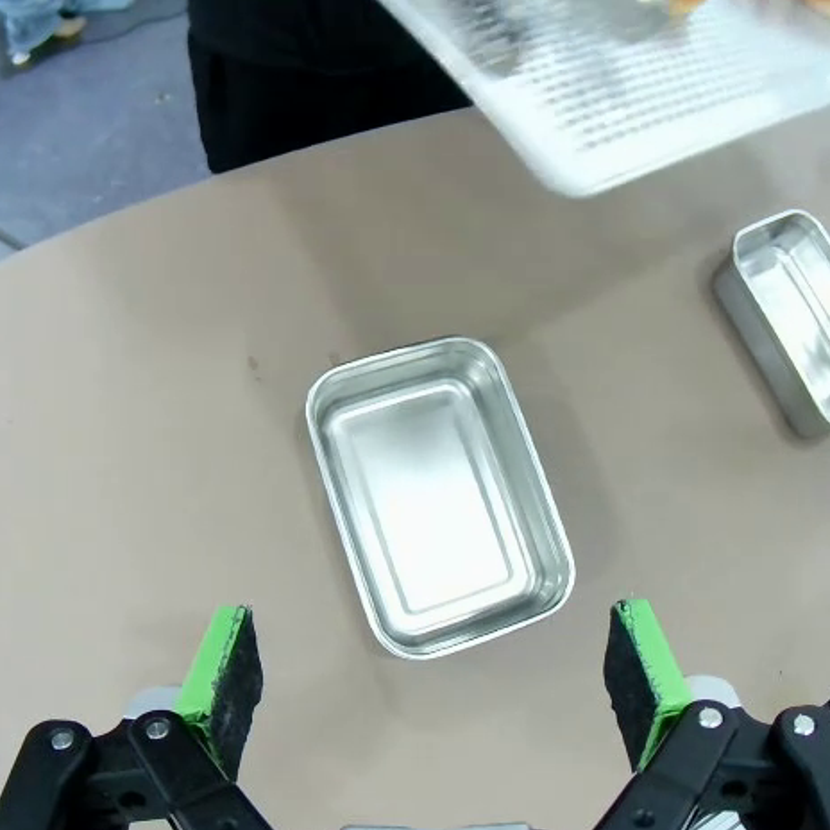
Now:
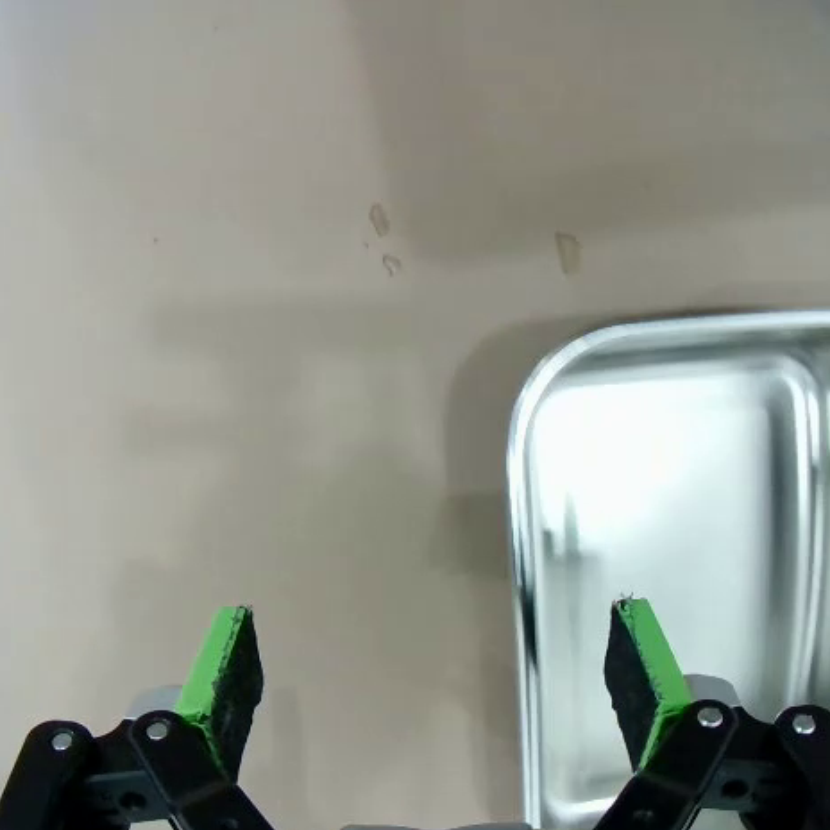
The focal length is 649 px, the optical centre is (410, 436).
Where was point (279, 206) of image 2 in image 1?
[209, 363]
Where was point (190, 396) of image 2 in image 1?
[180, 449]
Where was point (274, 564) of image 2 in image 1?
[228, 518]
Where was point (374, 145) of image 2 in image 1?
[245, 332]
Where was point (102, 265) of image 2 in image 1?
[131, 400]
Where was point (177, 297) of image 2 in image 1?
[169, 408]
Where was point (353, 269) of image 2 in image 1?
[244, 384]
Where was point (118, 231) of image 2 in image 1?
[137, 384]
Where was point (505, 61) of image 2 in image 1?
[294, 284]
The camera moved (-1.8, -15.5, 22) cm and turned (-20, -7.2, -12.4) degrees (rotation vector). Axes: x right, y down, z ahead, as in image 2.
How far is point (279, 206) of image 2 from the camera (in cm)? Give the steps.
In image 1: (209, 363)
Lens distortion: too large to triangulate
Estimated depth ≈ 18.9 cm
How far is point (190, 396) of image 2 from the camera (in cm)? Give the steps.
In image 1: (180, 449)
Lens distortion: too large to triangulate
Estimated depth ≈ 19.5 cm
